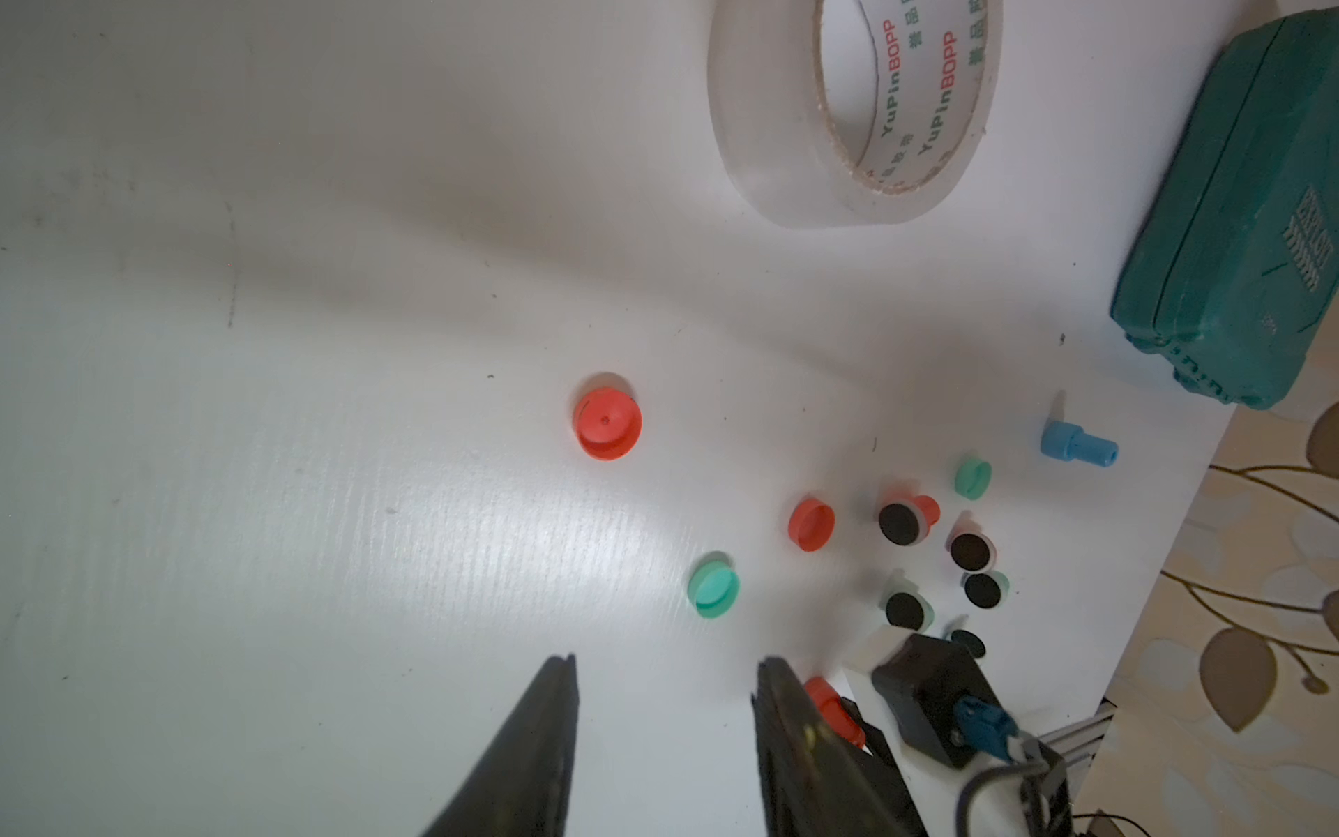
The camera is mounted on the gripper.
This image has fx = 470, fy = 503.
Operator: Report the vector from the camera to the tape roll as three numbers in centimetres, with axes x right, y down, z forward.
Robot: (4.8, -7.3, 15.5)
